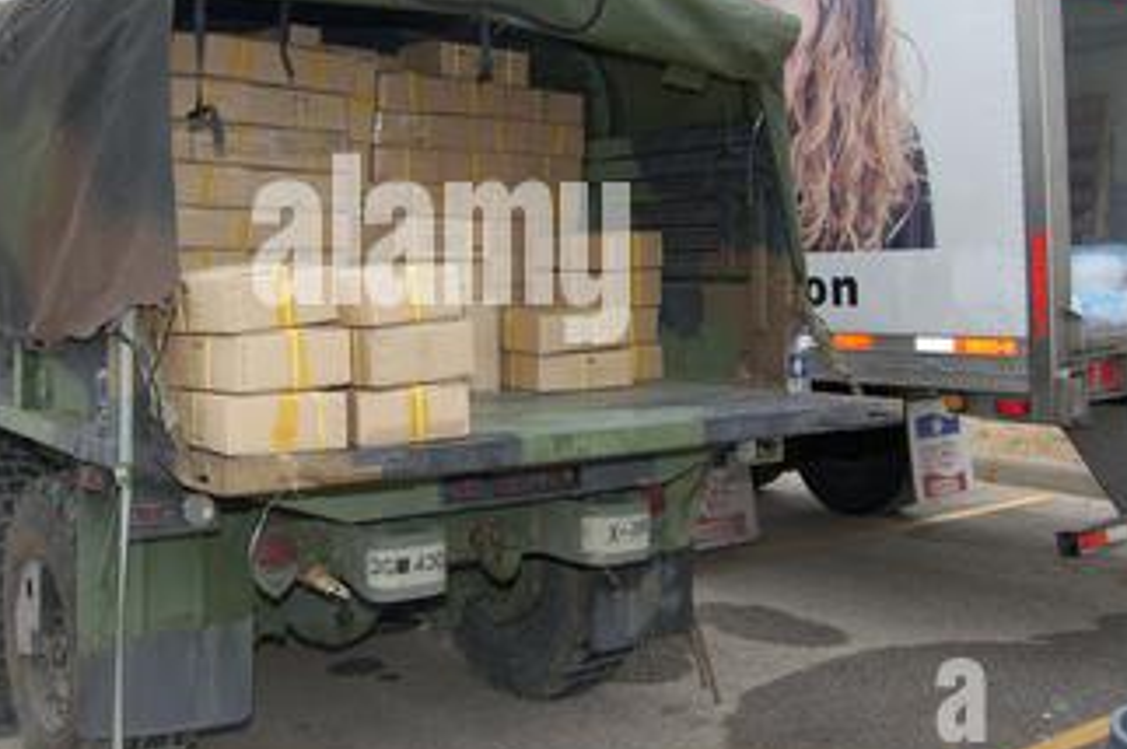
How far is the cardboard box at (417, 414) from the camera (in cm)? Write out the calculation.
Edges: (350, 420), (470, 409)
Real size: about 33.7 cm
Apparent size = sqrt((470 - 350)^2 + (420 - 409)^2) = 121 px
Focal length: about 1420 px
Distance from the camera = focal length * real size / apparent size = 1420 * 33.7 / 121 = 395.5 cm
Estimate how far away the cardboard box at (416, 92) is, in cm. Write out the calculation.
Edges: (376, 89), (467, 96)
Real size: about 35.7 cm
Apparent size = sqrt((467 - 376)^2 + (96 - 89)^2) = 91 px
Distance from the camera = focal length * real size / apparent size = 1420 * 35.7 / 91 = 557.1 cm
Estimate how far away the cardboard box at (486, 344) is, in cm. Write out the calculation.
Edges: (483, 306), (484, 393)
Real size: about 33.0 cm
Apparent size = sqrt((484 - 483)^2 + (393 - 306)^2) = 87 px
Distance from the camera = focal length * real size / apparent size = 1420 * 33.0 / 87 = 538.6 cm
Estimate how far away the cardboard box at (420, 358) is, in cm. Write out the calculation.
Edges: (351, 358), (473, 347)
Real size: about 34.4 cm
Apparent size = sqrt((473 - 351)^2 + (358 - 347)^2) = 122 px
Distance from the camera = focal length * real size / apparent size = 1420 * 34.4 / 122 = 400.4 cm
